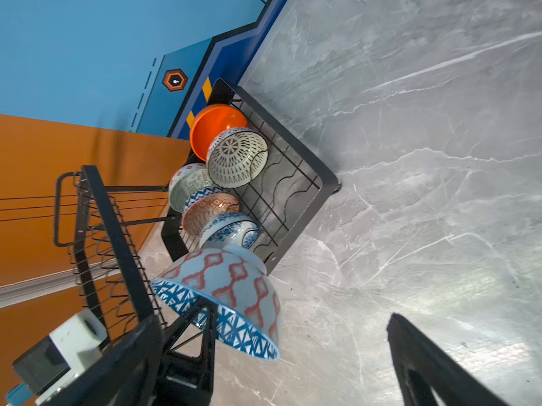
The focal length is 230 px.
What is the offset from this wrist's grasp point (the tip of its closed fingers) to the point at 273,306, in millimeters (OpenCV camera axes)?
(2, 26, 81)

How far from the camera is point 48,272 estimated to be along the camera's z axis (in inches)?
28.64

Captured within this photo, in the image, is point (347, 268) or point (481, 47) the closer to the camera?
point (481, 47)

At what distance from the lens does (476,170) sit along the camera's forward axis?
0.827ft

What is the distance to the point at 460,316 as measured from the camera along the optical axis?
273 mm

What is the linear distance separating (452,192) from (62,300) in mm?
1064

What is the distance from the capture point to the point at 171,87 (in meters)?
0.440

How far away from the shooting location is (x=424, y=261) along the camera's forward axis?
0.292 metres

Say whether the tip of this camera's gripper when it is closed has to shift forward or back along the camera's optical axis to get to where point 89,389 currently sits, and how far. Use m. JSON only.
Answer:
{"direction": "back", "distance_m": 0.033}

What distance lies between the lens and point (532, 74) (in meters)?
0.220

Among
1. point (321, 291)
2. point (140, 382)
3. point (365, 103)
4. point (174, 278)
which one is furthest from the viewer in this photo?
point (321, 291)

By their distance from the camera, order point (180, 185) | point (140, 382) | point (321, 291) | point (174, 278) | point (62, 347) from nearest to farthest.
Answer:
point (140, 382)
point (174, 278)
point (62, 347)
point (321, 291)
point (180, 185)

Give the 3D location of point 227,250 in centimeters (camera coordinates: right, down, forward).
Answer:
(-3.6, 3.8, 19.5)

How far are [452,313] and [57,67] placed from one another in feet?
2.024

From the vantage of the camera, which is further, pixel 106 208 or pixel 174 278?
pixel 106 208

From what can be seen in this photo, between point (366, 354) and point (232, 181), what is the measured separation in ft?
1.141

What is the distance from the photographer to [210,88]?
1.593ft

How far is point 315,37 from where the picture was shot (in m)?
0.360

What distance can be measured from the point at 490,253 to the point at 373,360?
21.3 centimetres

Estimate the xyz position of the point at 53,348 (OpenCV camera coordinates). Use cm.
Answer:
(-16.6, 10.5, 18.0)

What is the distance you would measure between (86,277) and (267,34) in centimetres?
54.9

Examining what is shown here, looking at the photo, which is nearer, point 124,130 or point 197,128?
point 197,128

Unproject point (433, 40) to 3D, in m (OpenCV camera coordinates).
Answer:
(0.195, -0.184, 0.266)

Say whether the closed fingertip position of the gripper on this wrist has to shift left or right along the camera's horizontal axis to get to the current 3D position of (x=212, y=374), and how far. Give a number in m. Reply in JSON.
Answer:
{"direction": "left", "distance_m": 0.054}

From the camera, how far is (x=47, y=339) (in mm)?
181

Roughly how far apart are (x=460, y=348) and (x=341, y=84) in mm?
360

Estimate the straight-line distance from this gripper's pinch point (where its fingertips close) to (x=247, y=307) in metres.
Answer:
0.066
